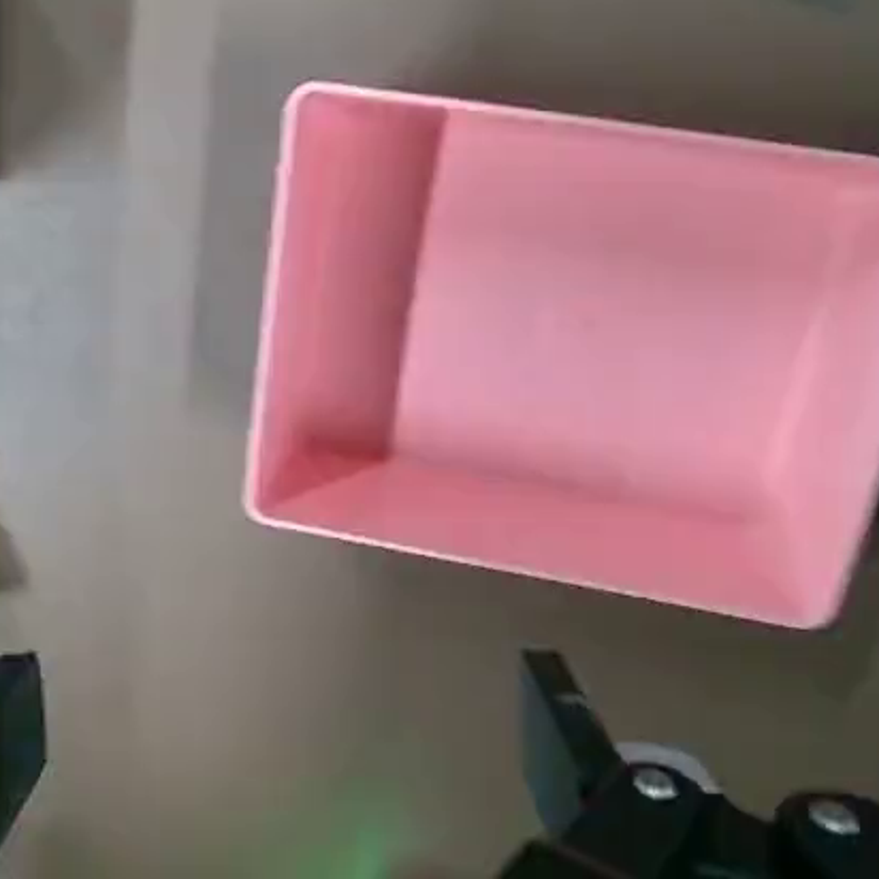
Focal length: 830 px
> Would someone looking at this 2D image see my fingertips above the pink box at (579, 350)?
No.
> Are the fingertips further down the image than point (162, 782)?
No.
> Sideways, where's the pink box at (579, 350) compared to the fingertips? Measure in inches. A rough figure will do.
Looks like 6 in to the right.
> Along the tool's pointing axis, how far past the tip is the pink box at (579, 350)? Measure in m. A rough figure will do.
0.36 m or so.
